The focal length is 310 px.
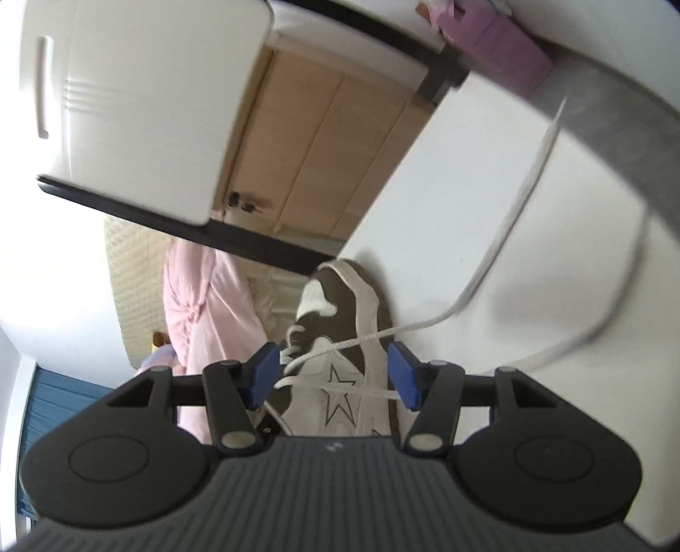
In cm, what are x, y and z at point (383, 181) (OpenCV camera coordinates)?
(12.5, -21.9, 72.9)

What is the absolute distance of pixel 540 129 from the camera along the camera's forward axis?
0.522 feet

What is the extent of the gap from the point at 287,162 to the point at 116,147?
0.41m

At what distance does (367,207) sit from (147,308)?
50.60 inches

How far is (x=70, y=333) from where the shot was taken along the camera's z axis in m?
1.80

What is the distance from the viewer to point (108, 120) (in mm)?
271

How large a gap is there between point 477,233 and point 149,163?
1.174ft

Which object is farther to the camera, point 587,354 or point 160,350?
point 160,350

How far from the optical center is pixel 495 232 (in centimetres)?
19.0

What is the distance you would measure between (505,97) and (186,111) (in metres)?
0.30

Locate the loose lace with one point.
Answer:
(494, 248)

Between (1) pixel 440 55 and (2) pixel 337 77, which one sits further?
(2) pixel 337 77

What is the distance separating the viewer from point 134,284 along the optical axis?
1.31m

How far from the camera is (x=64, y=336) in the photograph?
182.5cm

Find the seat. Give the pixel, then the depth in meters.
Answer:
(425, 212), 0.269 meters

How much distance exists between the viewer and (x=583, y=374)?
0.11 m

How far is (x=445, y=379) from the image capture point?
0.276ft

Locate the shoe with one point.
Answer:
(339, 336)

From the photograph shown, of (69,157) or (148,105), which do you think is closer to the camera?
(148,105)

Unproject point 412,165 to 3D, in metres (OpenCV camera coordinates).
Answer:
(0.083, -0.110, 0.304)
